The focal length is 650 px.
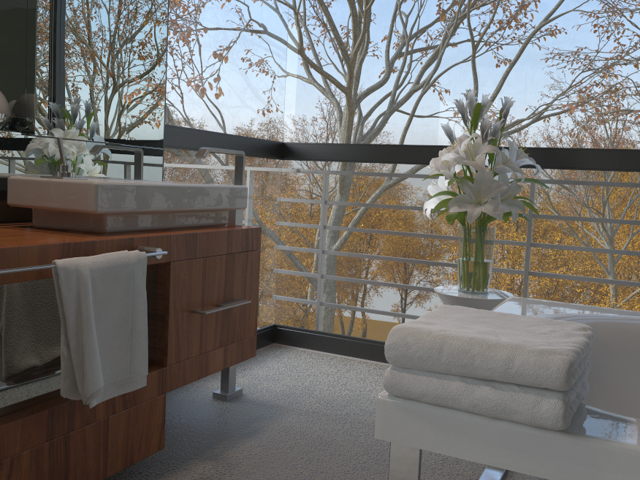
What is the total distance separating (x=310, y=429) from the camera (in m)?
2.33

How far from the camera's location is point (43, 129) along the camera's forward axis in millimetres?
2009

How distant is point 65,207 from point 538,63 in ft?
12.7

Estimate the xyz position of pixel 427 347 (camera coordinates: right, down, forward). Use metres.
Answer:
(0.19, 0.18, 1.12)

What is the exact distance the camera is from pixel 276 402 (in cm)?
260

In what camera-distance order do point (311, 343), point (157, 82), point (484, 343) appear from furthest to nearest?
point (311, 343), point (157, 82), point (484, 343)

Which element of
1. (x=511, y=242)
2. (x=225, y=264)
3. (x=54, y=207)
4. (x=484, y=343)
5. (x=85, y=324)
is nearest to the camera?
(x=484, y=343)

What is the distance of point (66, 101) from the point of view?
6.82 feet

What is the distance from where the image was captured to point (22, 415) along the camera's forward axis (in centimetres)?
152

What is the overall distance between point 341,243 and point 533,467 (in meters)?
15.3

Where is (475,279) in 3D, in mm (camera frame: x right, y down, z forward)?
(600, 152, 2503)

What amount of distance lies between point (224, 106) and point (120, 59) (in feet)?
10.1

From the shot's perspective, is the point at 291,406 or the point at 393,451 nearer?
the point at 393,451

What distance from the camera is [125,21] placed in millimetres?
2277

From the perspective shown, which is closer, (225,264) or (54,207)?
(54,207)

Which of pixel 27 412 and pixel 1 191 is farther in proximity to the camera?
pixel 1 191

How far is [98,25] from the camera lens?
2.17 meters

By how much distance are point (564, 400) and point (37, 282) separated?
1.20 m

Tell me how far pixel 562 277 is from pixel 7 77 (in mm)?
5306

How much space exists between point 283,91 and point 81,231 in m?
4.24

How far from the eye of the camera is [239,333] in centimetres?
230

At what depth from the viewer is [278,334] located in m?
3.51

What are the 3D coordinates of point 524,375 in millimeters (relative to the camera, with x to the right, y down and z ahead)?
(326, 216, 1043)
